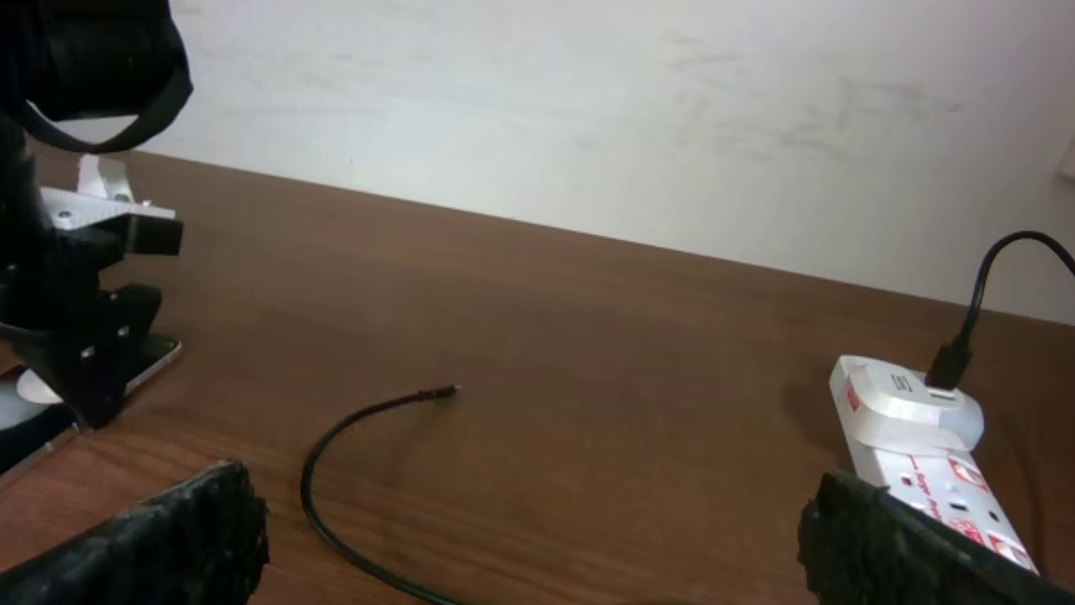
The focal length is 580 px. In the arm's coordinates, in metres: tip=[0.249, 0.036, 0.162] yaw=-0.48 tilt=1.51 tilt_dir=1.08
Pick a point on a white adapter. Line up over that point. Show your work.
White adapter: at (911, 425)
Where the gripper would land: below the picture
Error right in the picture ≈ 0.224 m
Error up in the picture ≈ 0.183 m
Picture right, in the arm's axes = (cos(yaw), sin(yaw)) = (cos(-0.48), sin(-0.48)) = (0.887, -0.462)
Picture up, in the arm's axes = (-sin(yaw), cos(yaw)) = (0.462, 0.887)
Move = error right · picture right + error up · picture up = 0.224 · (0.887, -0.462) + 0.183 · (0.462, 0.887) = (0.283, 0.059) m
New position = tip + move = (0.249, 0.036) + (0.283, 0.059) = (0.532, 0.095) m
Length of the move = √(0.283² + 0.059²) = 0.289 m
Lined up to begin with (within 0.02 m)? 0.289 ≥ 0.02, so no
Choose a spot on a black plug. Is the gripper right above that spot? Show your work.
Black plug: at (947, 369)
Where the gripper would land: below the picture
Error right in the picture ≈ 0.251 m
Error up in the picture ≈ 0.207 m
Picture right, in the arm's axes = (cos(yaw), sin(yaw)) = (cos(-0.48), sin(-0.48)) = (0.887, -0.462)
Picture up, in the arm's axes = (-sin(yaw), cos(yaw)) = (0.462, 0.887)
Move = error right · picture right + error up · picture up = 0.251 · (0.887, -0.462) + 0.207 · (0.462, 0.887) = (0.318, 0.068) m
New position = tip + move = (0.249, 0.036) + (0.318, 0.068) = (0.567, 0.104) m
Length of the move = √(0.318² + 0.068²) = 0.325 m
Lined up (within 0.02 m)? 0.325 ≥ 0.02, so no
